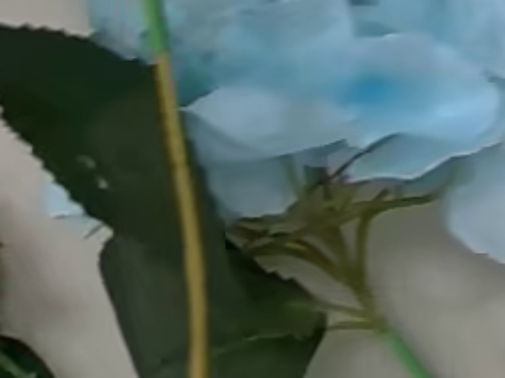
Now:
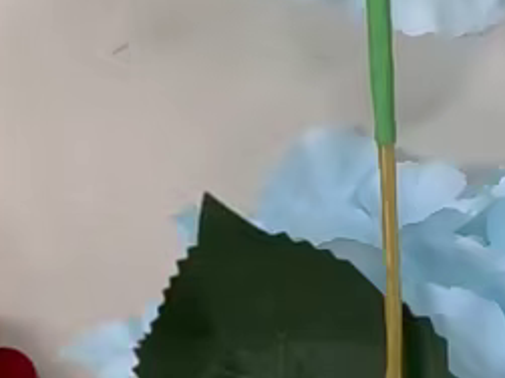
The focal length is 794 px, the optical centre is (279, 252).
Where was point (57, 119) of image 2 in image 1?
out of view
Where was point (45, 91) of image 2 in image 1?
out of view
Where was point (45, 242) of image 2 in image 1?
out of view
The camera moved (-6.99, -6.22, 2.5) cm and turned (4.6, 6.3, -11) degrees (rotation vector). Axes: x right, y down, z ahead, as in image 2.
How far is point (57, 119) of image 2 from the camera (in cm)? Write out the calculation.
In image 1: out of view, so can't triangulate
Depth ~ 26.4 cm
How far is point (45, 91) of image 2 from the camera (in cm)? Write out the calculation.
In image 1: out of view, so can't triangulate
Depth ~ 26.4 cm
